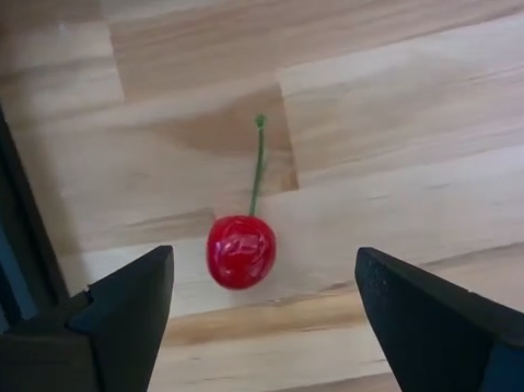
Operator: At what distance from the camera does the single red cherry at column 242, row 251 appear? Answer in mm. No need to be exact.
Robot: 120
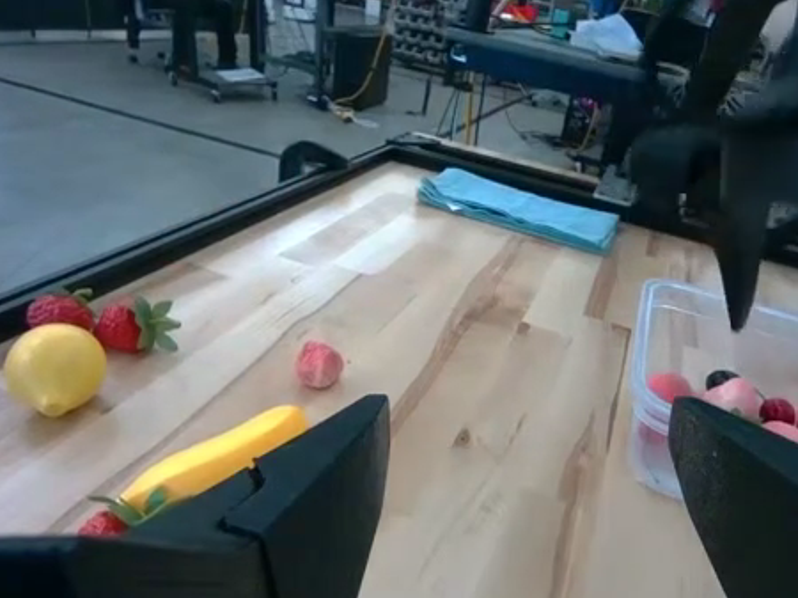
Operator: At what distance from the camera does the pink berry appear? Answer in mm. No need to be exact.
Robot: 356
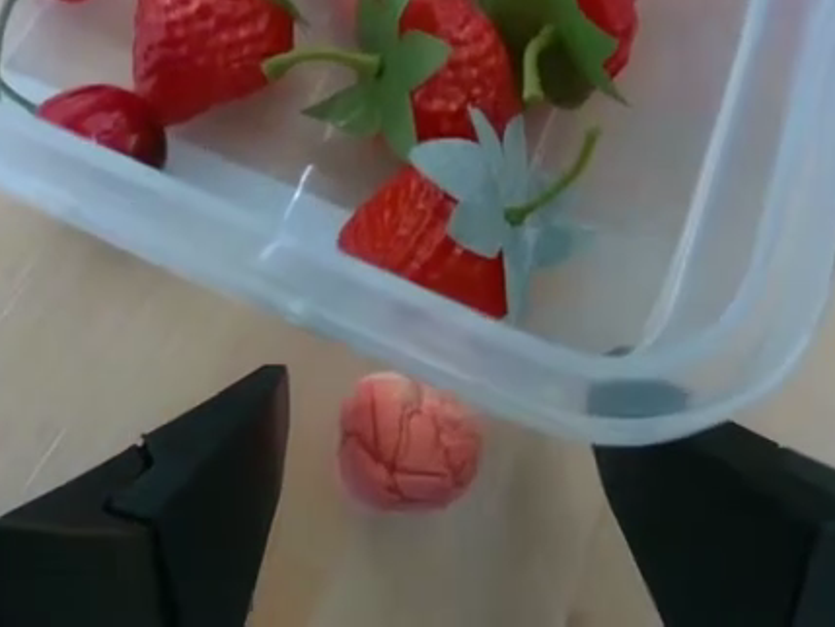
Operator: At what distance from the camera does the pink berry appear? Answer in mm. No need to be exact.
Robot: 106
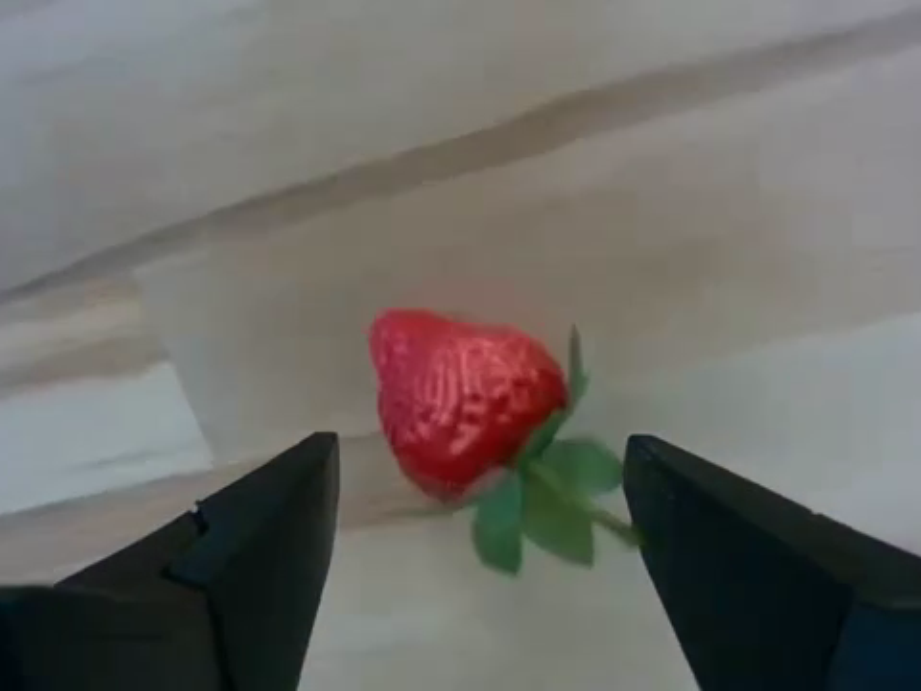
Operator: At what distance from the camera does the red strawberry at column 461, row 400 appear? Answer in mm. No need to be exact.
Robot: 109
